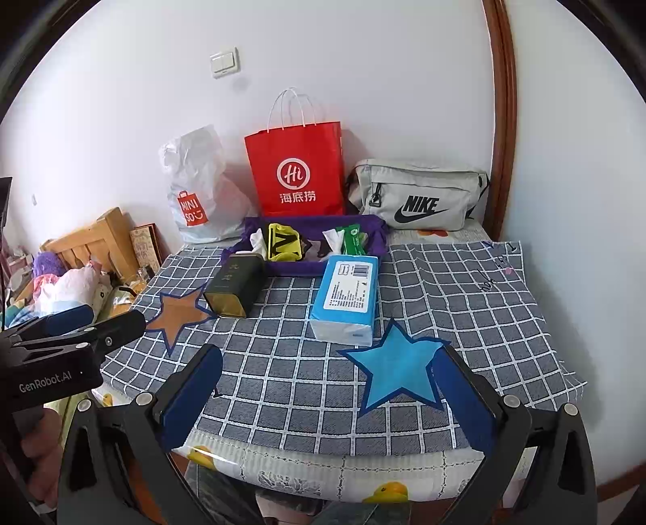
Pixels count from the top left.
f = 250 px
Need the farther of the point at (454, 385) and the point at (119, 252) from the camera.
The point at (119, 252)

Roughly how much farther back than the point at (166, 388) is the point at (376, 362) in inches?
10.5 in

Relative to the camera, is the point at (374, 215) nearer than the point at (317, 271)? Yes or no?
No

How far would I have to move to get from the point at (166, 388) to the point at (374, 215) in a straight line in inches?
23.6 in

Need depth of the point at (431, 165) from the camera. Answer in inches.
22.1 in

